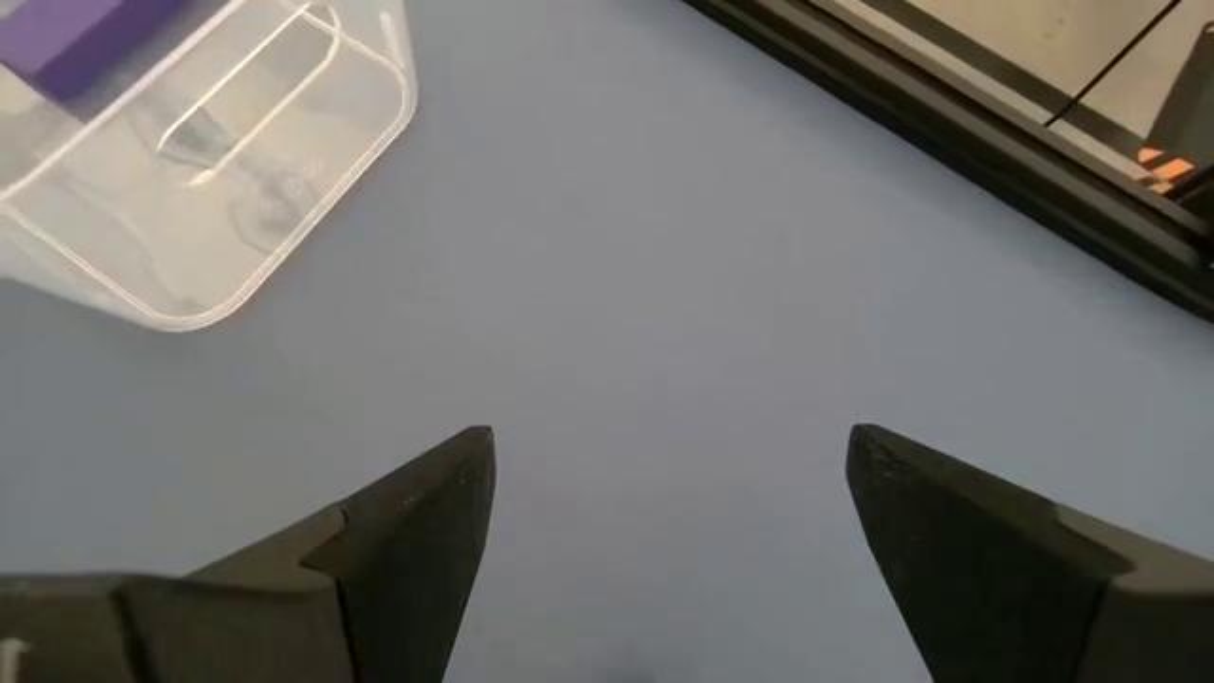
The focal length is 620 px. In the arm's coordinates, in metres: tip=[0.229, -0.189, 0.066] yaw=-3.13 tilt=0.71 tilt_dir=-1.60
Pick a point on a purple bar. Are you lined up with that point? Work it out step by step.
Purple bar: pixel (65, 36)
Going straight down, the gripper lands at: (636, 495)
Offset right in the image ≈ -0.184 m
Offset up in the image ≈ 0.138 m
Image right, in the arm's axes = (cos(yaw), sin(yaw)) = (cos(-3.13), sin(-3.13)) = (-1.000, -0.012)
Image up, in the arm's axes = (-sin(yaw), cos(yaw)) = (0.012, -1.000)
Move = offset right × image right + offset up × image up = -0.184 × (-1.000, -0.012) + 0.138 × (0.012, -1.000) = (0.186, -0.136) m
New position = tip + move = (0.229, -0.189) + (0.186, -0.136) = (0.415, -0.325) m
Length of the move = √(0.186² + (-0.136)²) = 0.230 m
Lined up (within 0.02 m)? 0.230 ≥ 0.02, so no
